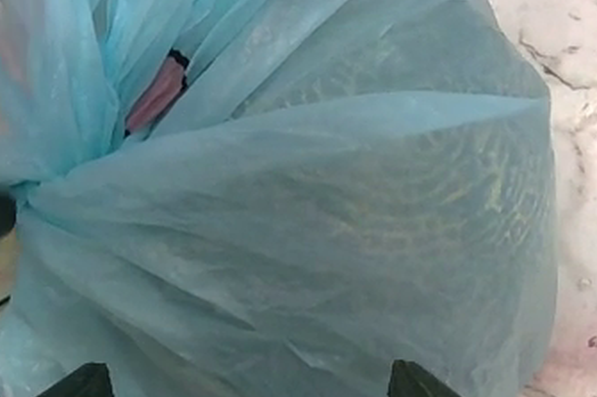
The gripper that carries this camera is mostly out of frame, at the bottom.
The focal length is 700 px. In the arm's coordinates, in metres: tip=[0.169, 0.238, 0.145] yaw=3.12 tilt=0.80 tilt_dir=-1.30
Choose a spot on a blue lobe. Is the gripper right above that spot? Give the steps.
Blue lobe: pixel (309, 321)
Spot straight below the gripper: (261, 371)
Offset right in the picture ≈ 0.011 m
Offset up in the picture ≈ 0.011 m
Picture right, in the arm's axes = (cos(yaw), sin(yaw)) = (cos(3.12), sin(3.12)) = (-1.000, 0.022)
Picture up, in the arm's axes = (-sin(yaw), cos(yaw)) = (-0.022, -1.000)
Move = offset right × picture right + offset up × picture up = 0.011 × (-1.000, 0.022) + 0.011 × (-0.022, -1.000) = (-0.011, -0.011) m
New position = tip + move = (0.169, 0.238) + (-0.011, -0.011) = (0.158, 0.227) m
Length of the move = √((-0.011)² + (-0.011)²) = 0.016 m
Lined up (within 0.02 m)? 0.016 < 0.02, so yes
